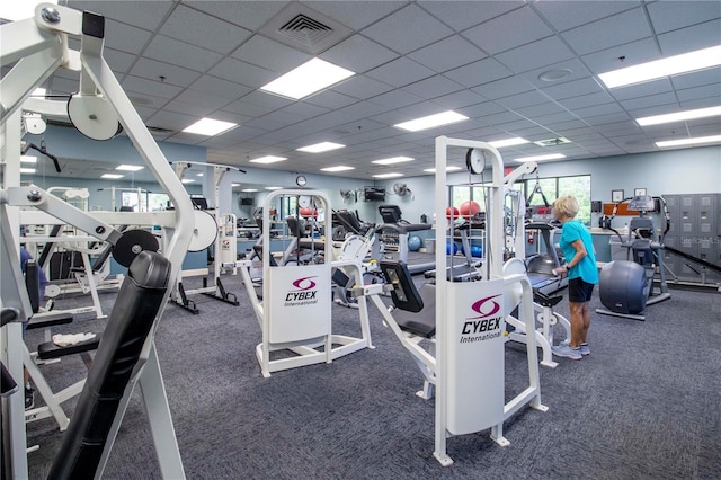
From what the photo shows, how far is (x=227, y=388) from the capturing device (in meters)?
2.73

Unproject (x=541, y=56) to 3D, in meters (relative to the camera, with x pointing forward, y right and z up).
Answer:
(3.68, 1.81, 1.84)

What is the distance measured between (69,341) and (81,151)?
20.0ft

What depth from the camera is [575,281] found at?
3.22 m

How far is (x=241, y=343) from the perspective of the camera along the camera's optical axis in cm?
371

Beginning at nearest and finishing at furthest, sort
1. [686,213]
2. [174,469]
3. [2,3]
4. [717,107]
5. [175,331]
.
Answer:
[174,469] → [2,3] → [175,331] → [717,107] → [686,213]

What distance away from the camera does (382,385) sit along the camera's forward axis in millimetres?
2746

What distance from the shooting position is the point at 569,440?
6.79 ft

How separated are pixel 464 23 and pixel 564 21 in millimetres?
830

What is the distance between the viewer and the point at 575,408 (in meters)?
2.41

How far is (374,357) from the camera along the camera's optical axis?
330cm

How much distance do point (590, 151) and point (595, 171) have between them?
1.09 meters

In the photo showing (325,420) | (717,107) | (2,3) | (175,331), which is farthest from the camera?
(717,107)

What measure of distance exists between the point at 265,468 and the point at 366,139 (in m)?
6.28

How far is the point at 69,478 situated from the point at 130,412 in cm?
165

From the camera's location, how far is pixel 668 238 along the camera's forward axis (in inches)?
283

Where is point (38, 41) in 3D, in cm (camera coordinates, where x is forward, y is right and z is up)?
(96, -84, 52)

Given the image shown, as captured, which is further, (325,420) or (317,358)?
(317,358)

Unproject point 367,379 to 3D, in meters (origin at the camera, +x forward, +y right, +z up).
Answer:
(2.87, 0.06, -1.09)

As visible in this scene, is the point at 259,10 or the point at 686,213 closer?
the point at 259,10

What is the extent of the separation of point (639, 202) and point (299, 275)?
19.0 feet

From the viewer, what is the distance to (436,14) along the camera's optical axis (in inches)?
115

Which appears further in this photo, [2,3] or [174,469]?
[2,3]
